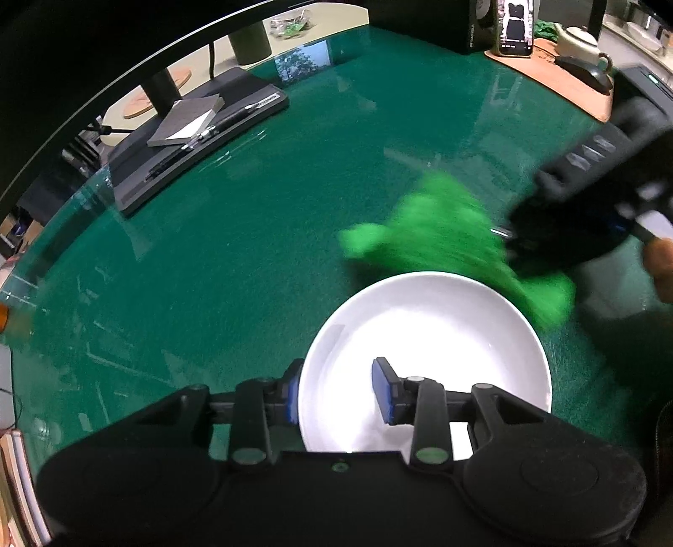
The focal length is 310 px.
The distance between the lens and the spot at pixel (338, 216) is 9.1 inches.
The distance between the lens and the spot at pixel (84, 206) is 11.9 inches.
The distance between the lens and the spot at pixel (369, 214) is 9.0 inches.
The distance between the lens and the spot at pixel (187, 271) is 9.0 inches.
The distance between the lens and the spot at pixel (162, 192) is 10.9 inches.
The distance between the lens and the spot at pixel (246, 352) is 7.7 inches.
